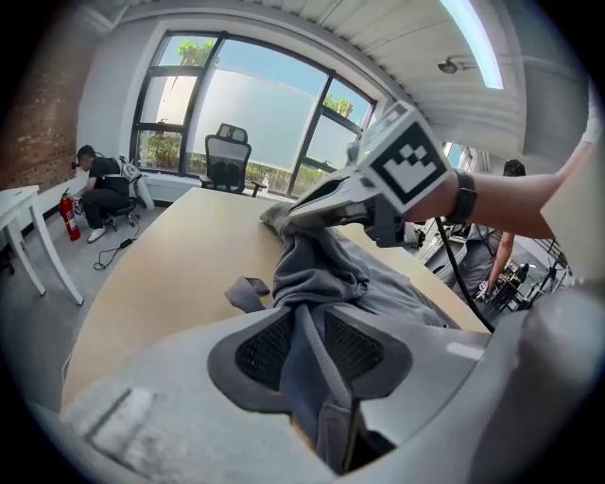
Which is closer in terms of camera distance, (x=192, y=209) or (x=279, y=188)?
(x=192, y=209)

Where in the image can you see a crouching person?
[99, 184]

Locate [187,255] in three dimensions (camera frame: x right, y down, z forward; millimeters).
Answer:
(-201, 30, 204)

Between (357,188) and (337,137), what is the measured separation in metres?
2.50

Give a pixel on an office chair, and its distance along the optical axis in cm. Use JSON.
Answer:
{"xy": [227, 156], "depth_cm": 127.0}

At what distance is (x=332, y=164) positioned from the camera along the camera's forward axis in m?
2.23

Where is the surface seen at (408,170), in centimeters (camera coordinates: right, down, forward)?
(8.1, -5.3, 9.0)

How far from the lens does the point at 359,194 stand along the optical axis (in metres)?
0.13

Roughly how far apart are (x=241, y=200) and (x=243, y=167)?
1.23m

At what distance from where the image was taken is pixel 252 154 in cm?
181.7

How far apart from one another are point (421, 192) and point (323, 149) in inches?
95.09

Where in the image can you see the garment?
(325, 268)

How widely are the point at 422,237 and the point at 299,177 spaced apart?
3.28 meters

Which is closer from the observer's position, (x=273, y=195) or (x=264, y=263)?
(x=264, y=263)

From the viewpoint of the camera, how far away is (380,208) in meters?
0.13

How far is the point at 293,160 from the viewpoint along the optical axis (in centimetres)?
203.5

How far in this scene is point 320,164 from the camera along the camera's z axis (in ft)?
7.14

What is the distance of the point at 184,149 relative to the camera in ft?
4.56

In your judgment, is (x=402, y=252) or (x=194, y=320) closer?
(x=194, y=320)

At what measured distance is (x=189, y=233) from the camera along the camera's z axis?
25.1 cm
